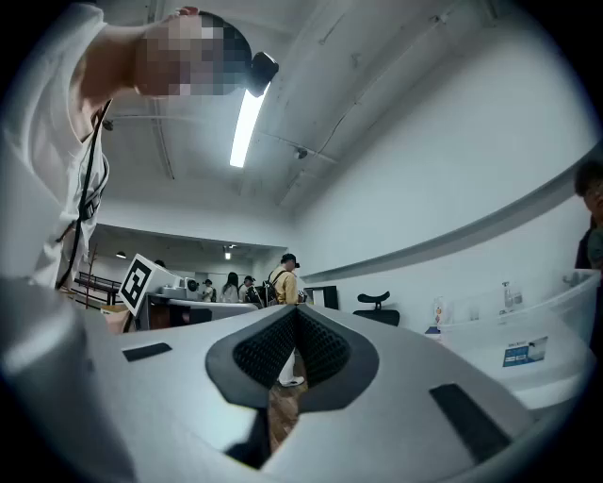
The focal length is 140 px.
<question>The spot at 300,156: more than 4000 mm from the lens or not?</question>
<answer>nope</answer>
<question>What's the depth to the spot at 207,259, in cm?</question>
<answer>Approximately 473.5 cm.</answer>
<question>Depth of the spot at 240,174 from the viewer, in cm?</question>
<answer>Somewhere near 256.0 cm.</answer>
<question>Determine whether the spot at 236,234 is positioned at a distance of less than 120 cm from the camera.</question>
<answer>nope</answer>
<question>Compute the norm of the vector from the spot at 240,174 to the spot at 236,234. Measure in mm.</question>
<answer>Roughly 1180 mm.</answer>
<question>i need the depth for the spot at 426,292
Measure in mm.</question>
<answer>1002 mm.</answer>
